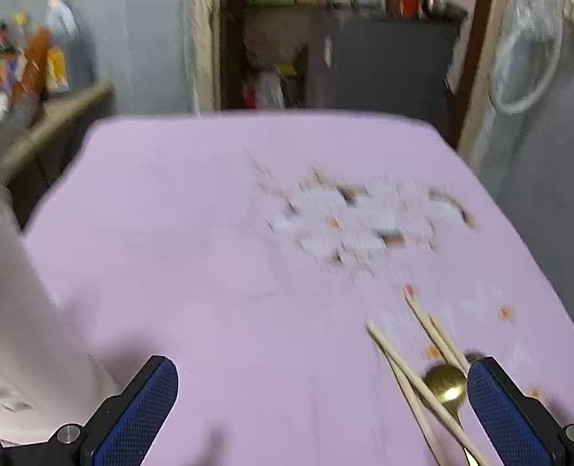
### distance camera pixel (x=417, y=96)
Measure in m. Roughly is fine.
Close to 1.13 m.

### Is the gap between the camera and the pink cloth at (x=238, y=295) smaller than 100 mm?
No

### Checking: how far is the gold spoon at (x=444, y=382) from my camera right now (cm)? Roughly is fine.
Close to 16 cm.

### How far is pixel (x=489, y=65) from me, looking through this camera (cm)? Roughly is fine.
Around 72 cm.

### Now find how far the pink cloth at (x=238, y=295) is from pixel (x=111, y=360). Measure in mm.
It comes to 95 mm.

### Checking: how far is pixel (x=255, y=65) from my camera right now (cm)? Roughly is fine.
Approximately 181 cm.

